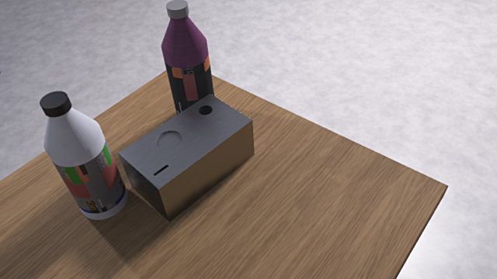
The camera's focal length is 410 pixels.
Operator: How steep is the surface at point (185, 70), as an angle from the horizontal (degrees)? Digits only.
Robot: 90
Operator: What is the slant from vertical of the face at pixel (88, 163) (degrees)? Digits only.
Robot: 0
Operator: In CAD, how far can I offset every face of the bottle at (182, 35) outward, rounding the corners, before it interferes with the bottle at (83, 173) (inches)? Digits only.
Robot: 6
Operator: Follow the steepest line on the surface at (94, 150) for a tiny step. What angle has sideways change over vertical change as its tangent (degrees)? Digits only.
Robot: 0
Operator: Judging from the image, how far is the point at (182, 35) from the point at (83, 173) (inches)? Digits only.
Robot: 9
